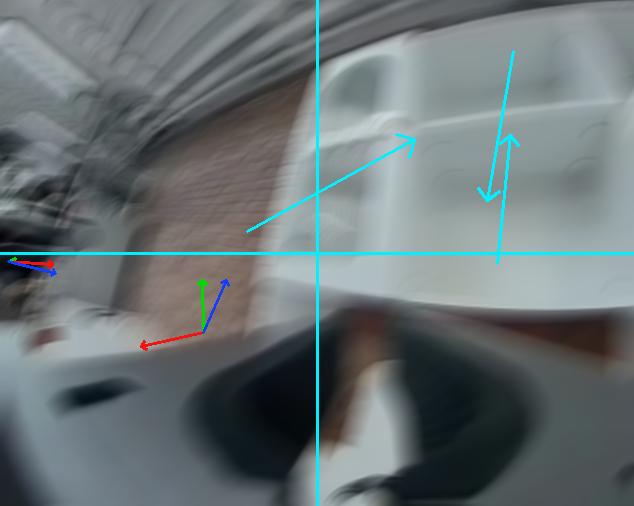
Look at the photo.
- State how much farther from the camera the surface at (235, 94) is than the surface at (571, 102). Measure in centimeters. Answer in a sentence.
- Along the viewing axis, the surface at (235, 94) lies beyond the surface at (571, 102) by 142.3 cm.
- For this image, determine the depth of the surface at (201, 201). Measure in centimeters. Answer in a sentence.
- The distance between the lens and the surface at (201, 201) is 161.4 cm.
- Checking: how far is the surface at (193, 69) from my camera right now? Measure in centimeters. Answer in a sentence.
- Seen from the camera, the surface at (193, 69) lies at a depth of 151.6 cm.
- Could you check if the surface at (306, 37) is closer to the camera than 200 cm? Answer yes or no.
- Yes.
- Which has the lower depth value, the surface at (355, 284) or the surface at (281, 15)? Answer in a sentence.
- Comparing how far the surface at (355, 284) and the surface at (281, 15) are from the camera, the nearer is the surface at (355, 284).
